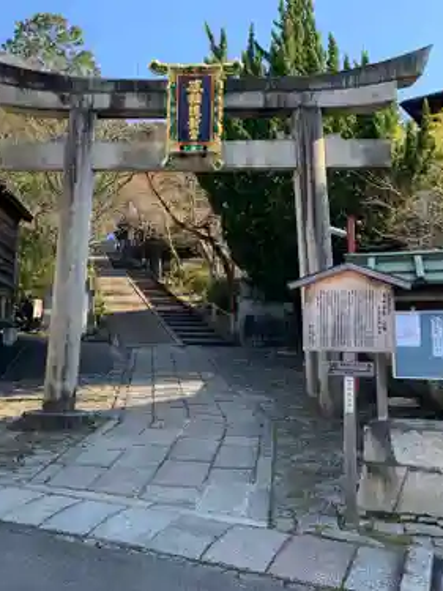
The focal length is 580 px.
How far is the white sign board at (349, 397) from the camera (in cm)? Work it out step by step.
Edge pixels: (349, 376), (349, 414)
Physical size ≈ 36.7 cm
Size in pixels = 414 - 376 = 38 px
Distance = focal length * physical size / size in pixels = 580 * 36.7 / 38 = 560.2 cm
